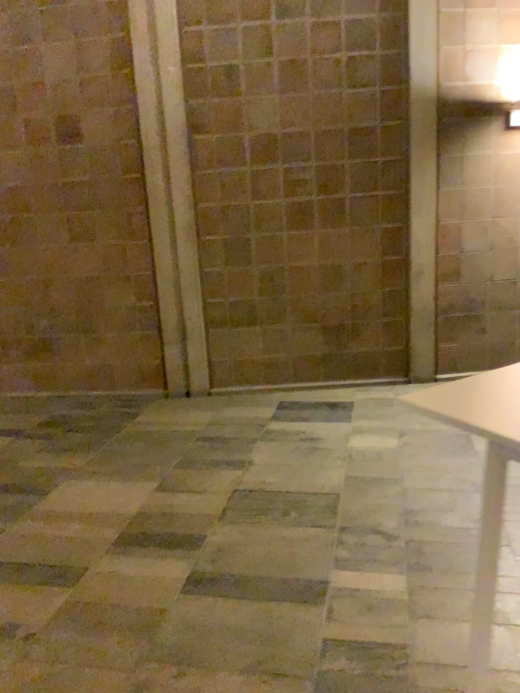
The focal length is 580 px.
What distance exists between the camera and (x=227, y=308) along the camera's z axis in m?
4.72

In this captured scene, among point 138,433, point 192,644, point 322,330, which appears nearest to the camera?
point 192,644

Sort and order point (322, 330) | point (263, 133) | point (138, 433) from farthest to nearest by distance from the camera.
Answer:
1. point (322, 330)
2. point (263, 133)
3. point (138, 433)

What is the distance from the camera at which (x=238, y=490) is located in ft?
10.5

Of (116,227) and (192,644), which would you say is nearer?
(192,644)

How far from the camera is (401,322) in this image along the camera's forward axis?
474 cm

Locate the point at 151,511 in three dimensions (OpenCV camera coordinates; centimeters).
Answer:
(-56, 91, 302)

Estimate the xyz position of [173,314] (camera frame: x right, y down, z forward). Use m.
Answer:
(-0.70, -0.20, 4.73)

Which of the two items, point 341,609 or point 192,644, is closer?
point 192,644

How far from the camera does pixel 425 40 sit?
4285mm

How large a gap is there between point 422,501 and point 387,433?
94cm

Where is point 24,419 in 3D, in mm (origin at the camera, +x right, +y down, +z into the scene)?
(-1836, 633, 4504)

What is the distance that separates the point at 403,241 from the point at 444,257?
1.20 feet

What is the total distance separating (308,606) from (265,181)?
322 cm

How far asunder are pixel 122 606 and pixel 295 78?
3.75 m

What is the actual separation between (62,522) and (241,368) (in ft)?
7.21

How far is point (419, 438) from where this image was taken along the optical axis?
3.71 metres

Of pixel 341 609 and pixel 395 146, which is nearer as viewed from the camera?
pixel 341 609

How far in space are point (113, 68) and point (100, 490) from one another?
3129 mm

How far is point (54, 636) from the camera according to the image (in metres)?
2.14

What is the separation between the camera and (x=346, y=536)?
267 centimetres

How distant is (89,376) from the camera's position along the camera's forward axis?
497 centimetres

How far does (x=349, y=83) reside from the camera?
435 cm
